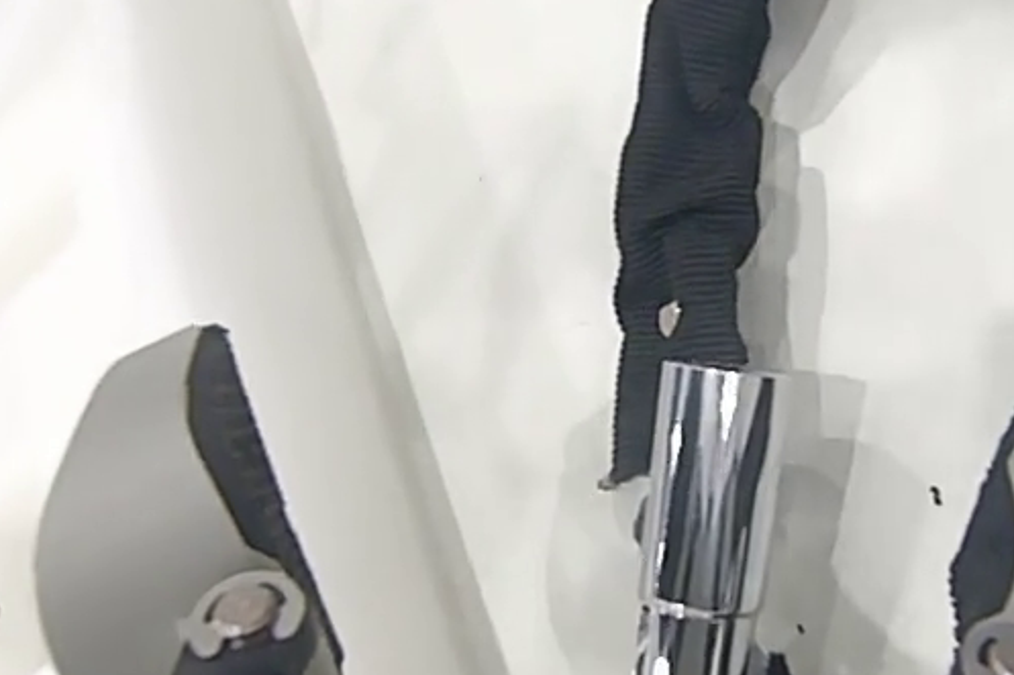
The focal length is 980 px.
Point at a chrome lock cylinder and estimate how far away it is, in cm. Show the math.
Location: (704, 545)
Edge pixels: (639, 536), (769, 550)
Apparent size = √((769 − 639)² + (550 − 536)²) = 131 px
Actual size ≈ 1.8 cm
Depth = focal length × actual size / apparent size = 980 × 1.8 / 131 = 13.5 cm
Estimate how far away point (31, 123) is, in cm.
24.9
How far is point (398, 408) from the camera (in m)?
0.211
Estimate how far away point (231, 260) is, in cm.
19.8
